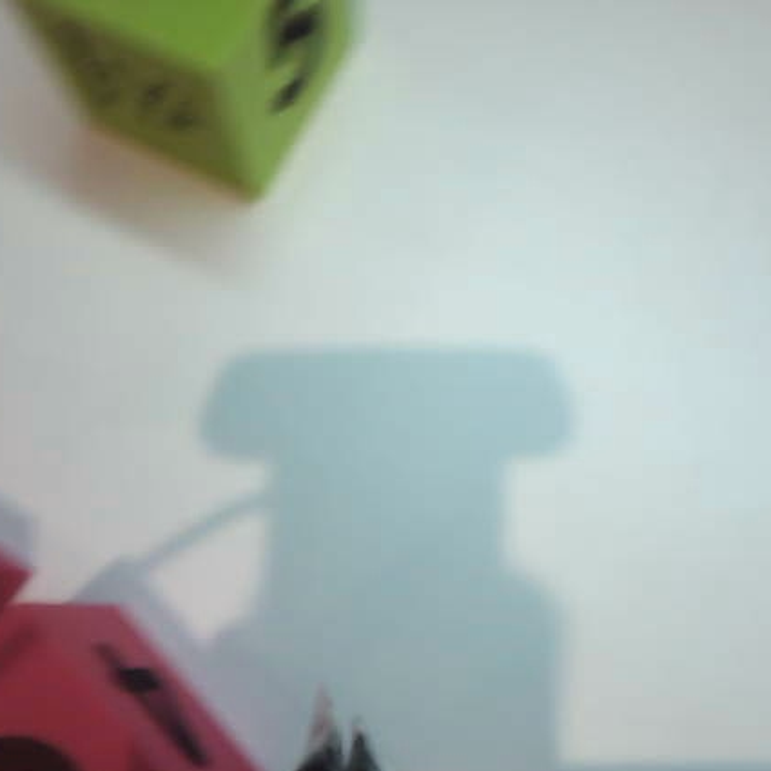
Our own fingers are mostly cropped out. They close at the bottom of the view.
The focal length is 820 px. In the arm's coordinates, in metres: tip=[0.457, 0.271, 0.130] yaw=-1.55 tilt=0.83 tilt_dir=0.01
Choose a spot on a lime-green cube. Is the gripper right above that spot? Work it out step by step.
Lime-green cube: at (214, 82)
Where the gripper would land: (377, 712)
Gap right in the image ≈ -0.033 m
Gap up in the image ≈ 0.121 m
Image right, in the arm's axes = (cos(yaw), sin(yaw)) = (cos(-1.55), sin(-1.55)) = (0.021, -1.000)
Image up, in the arm's axes = (-sin(yaw), cos(yaw)) = (1.000, 0.021)
Move = gap right · image right + gap up · image up = -0.033 · (0.021, -1.000) + 0.121 · (1.000, 0.021) = (0.120, 0.036) m
Target = tip + move = (0.457, 0.271) + (0.120, 0.036) = (0.577, 0.307) m
Distance to move = √(0.120² + 0.036²) = 0.125 m
Lined up (within 0.02 m)? 0.125 ≥ 0.02, so no
